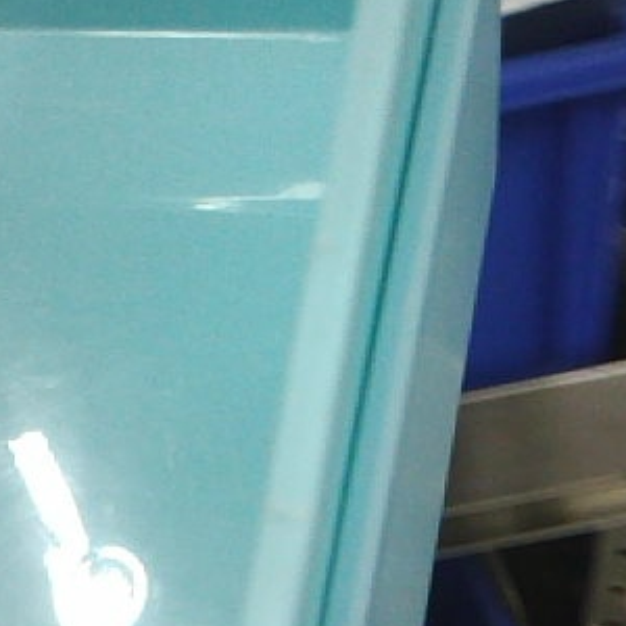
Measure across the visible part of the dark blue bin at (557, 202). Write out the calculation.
Real size ≈ 16.1 cm
Edges: (507, 381), (604, 37)
Apparent size = sqrt((604 - 507)^2 + (381 - 37)^2) = 357 px
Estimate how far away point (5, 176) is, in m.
0.210
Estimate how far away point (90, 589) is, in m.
0.178
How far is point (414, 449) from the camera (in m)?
0.157
